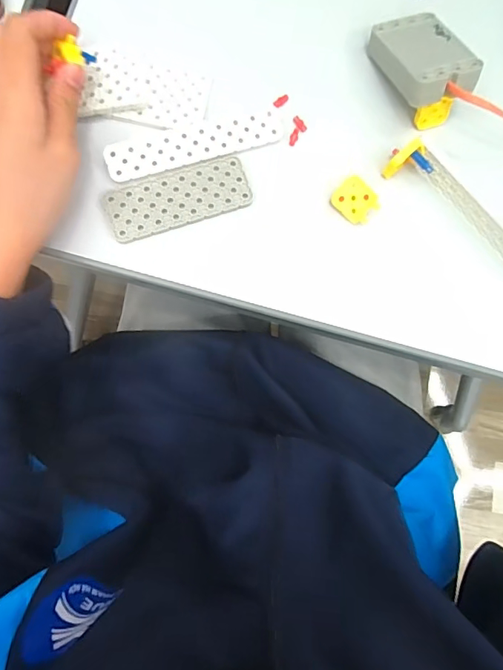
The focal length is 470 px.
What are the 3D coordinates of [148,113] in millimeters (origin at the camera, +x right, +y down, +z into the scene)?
(-73, -156, 335)

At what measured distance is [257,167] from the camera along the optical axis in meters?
0.340

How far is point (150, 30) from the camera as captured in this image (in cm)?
34.5

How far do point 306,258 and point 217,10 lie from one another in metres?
0.201

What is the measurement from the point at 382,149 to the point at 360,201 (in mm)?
47

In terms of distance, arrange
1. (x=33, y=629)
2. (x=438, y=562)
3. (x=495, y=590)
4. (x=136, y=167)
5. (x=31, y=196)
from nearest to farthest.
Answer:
(x=33, y=629) < (x=31, y=196) < (x=136, y=167) < (x=495, y=590) < (x=438, y=562)

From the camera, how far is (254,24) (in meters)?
0.361

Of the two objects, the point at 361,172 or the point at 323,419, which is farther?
the point at 323,419

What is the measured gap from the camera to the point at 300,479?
33.1cm

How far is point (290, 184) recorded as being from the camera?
344 millimetres

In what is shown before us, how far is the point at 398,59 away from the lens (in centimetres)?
32.9

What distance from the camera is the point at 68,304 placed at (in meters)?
0.802

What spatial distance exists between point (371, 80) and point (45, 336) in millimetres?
298

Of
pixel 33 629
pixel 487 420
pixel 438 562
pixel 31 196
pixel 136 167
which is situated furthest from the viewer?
pixel 487 420

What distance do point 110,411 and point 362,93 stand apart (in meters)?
0.337

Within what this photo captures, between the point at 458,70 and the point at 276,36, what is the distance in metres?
0.137

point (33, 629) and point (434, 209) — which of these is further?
point (434, 209)

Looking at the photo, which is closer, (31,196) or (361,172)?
(31,196)

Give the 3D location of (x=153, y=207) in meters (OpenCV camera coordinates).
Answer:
(-0.068, -0.087, 0.326)

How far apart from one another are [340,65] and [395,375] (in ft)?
0.914

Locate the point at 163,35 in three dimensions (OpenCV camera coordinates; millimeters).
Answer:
(-64, -219, 347)

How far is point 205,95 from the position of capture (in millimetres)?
342

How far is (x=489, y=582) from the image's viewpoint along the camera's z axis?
0.383 m
